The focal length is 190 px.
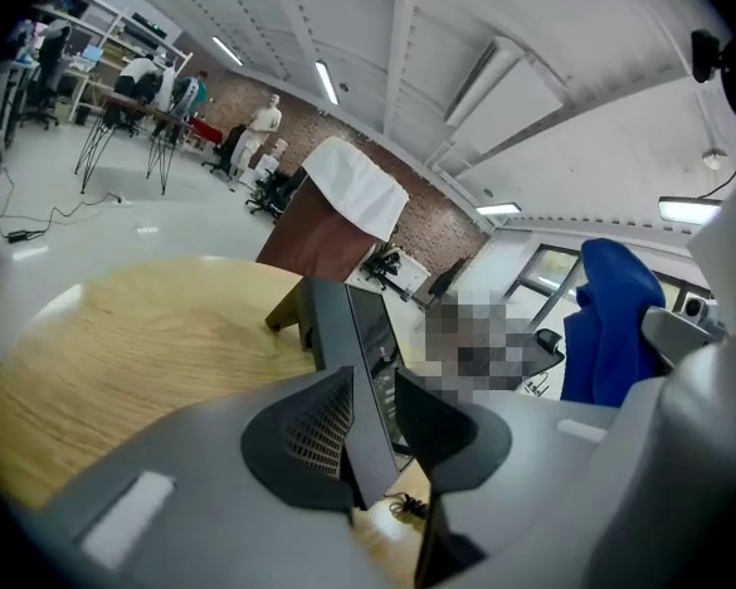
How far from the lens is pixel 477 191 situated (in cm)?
343.3

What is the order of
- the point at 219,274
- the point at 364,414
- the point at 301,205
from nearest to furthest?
the point at 364,414
the point at 219,274
the point at 301,205

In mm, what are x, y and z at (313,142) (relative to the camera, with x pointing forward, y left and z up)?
(3434, 1248, 3399)

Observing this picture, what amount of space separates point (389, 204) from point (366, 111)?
4.072 metres

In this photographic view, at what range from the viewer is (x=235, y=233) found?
1.903 meters

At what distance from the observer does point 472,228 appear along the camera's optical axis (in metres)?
4.035

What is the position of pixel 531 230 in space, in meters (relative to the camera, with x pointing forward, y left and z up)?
(2.869, -3.196, 1.180)

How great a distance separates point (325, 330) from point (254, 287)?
0.558 feet

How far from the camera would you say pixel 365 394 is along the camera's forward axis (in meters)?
0.148

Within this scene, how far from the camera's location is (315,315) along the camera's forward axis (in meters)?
0.153

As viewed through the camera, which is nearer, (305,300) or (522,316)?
(305,300)

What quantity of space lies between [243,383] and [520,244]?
435.7 centimetres

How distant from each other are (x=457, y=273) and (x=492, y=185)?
77.83 inches

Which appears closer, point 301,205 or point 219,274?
point 219,274

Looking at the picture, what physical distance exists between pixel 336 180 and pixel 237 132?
4.283 m

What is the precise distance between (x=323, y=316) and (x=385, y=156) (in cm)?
458.4

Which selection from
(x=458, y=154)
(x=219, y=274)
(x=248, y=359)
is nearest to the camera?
(x=248, y=359)

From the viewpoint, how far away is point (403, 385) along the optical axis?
0.097 metres

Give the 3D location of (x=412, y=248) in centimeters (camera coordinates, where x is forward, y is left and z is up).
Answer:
(419.2, -101.3, 105.1)

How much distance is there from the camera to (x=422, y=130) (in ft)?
8.680

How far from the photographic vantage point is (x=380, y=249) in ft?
11.815

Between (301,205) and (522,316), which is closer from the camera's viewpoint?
(301,205)

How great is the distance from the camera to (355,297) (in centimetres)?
20.2
